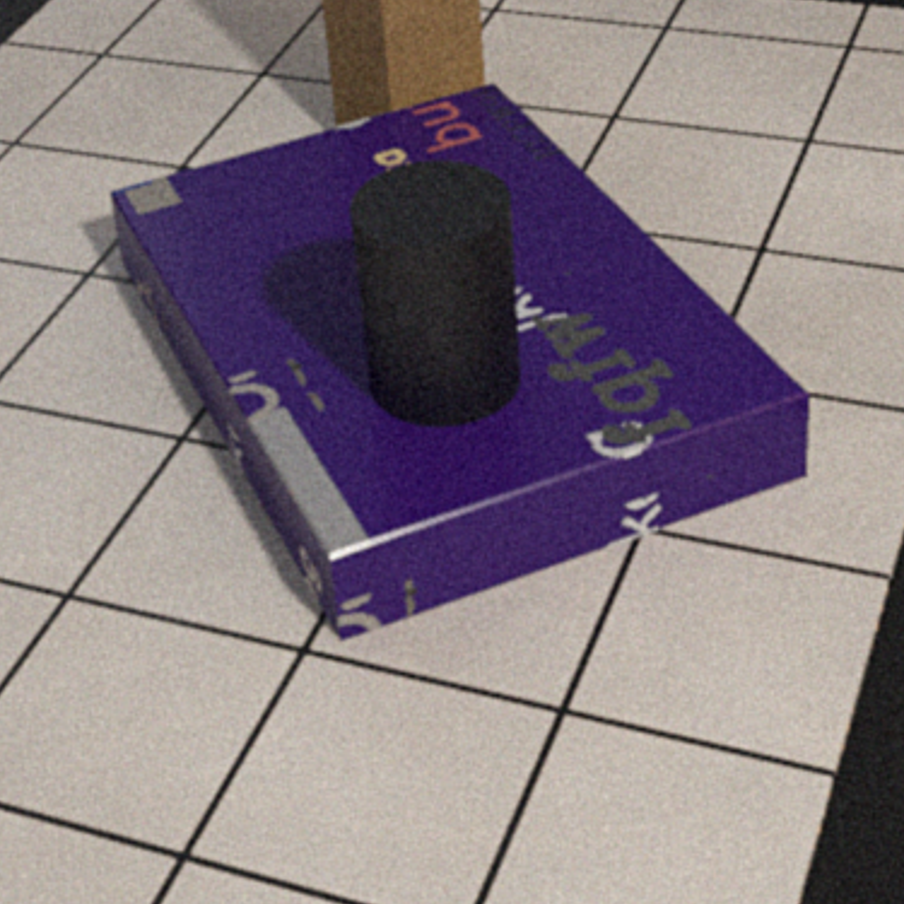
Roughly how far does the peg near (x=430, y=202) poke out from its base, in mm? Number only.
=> 33
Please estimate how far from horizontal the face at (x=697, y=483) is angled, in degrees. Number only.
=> 90
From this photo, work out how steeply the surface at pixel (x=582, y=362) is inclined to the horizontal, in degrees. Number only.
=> 0
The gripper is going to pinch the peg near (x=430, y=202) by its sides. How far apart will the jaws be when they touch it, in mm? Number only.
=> 24
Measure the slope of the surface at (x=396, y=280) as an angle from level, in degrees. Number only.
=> 90
